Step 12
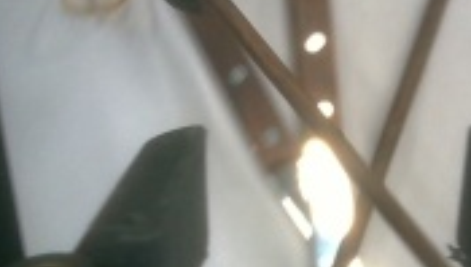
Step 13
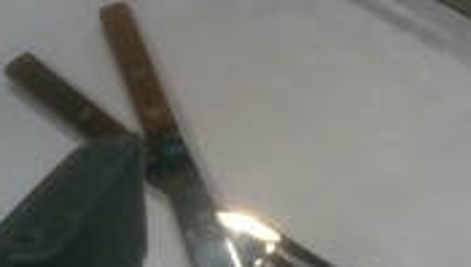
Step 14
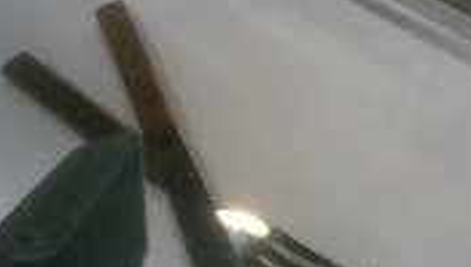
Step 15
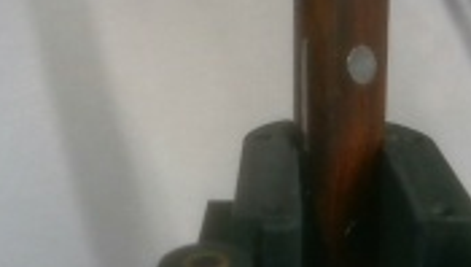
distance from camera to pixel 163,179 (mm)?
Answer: approx. 171 mm
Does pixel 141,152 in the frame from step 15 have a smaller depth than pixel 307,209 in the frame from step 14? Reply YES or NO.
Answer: YES
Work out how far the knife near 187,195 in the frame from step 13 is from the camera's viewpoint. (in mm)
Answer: approx. 223 mm
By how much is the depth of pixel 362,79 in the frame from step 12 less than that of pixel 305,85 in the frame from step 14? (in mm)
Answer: 37 mm
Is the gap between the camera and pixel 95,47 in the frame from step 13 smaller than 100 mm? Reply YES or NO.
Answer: NO
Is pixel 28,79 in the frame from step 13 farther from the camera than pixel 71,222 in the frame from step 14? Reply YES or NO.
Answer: YES
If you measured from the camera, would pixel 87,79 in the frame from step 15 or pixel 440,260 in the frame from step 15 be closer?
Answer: pixel 440,260 in the frame from step 15
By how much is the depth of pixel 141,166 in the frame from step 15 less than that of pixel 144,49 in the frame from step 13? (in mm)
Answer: 102 mm
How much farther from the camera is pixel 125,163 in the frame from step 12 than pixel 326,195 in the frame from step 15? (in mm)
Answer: 125 mm
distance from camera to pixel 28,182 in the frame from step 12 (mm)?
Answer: approx. 214 mm
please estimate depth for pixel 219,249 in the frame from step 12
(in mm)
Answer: approx. 198 mm
